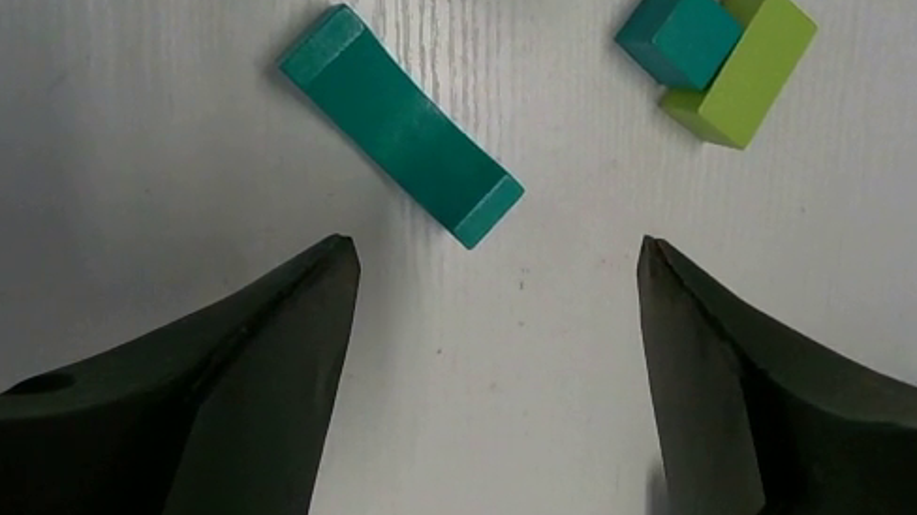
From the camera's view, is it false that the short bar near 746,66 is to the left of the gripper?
yes
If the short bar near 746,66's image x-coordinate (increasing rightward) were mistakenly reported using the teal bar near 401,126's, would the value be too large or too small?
too small
